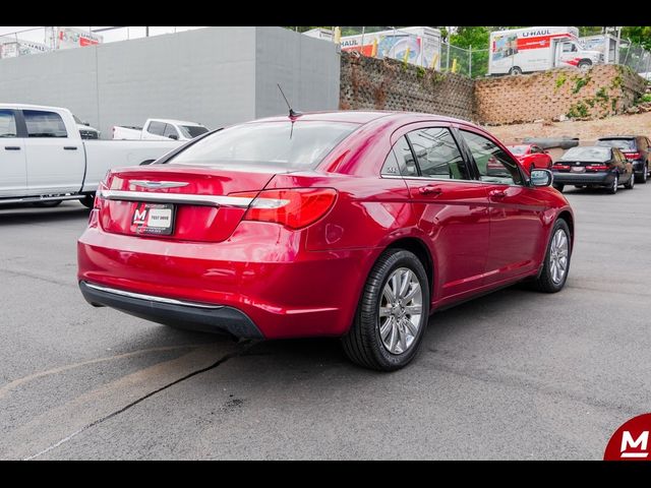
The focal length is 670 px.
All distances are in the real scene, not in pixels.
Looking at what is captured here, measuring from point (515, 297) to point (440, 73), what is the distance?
2949cm

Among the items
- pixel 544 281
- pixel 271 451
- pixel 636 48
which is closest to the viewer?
pixel 271 451

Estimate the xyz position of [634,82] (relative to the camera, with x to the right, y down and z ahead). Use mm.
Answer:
(17483, -9130, 37875)

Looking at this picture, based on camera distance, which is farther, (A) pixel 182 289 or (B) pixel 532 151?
(B) pixel 532 151

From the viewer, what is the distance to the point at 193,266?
11.6 ft

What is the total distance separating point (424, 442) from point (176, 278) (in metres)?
1.54

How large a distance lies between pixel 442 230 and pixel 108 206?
2.14 meters

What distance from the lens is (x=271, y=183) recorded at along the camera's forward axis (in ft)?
11.7

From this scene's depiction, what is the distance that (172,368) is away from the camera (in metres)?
4.14

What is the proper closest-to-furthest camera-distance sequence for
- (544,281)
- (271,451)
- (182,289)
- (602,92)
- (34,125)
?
(271,451)
(182,289)
(544,281)
(34,125)
(602,92)

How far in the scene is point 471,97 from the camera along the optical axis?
1499 inches

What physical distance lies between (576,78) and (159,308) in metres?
37.0

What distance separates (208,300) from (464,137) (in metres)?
2.58

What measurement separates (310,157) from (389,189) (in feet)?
1.71

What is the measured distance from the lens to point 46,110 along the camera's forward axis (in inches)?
462

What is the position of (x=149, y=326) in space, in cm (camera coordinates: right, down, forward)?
(-133, 62, 504)

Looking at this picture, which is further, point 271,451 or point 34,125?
point 34,125

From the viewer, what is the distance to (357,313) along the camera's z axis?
3.85m

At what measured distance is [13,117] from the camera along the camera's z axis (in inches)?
445

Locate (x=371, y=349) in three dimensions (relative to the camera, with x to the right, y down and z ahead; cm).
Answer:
(27, 61, 389)

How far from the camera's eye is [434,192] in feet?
14.3

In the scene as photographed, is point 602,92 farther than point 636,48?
No

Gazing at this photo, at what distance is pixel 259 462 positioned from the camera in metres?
2.94
